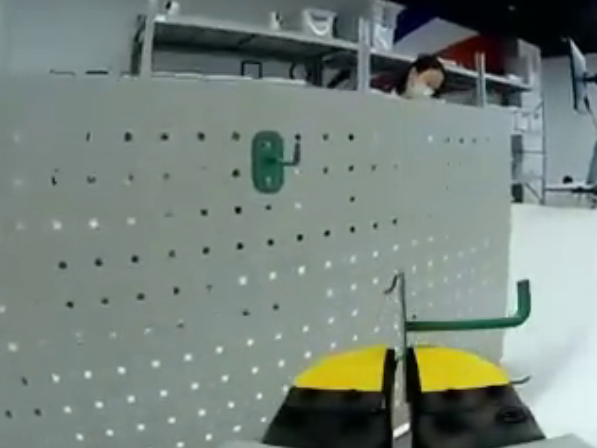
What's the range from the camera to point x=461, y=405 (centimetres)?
Roughly 7.3 cm
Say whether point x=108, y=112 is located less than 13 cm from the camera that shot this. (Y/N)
N
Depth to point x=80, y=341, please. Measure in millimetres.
Roughly 237 mm
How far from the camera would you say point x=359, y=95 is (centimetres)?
Roughly 32.4 cm
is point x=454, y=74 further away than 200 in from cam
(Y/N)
N
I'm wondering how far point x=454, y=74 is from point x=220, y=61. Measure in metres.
Roughly 1.992 m
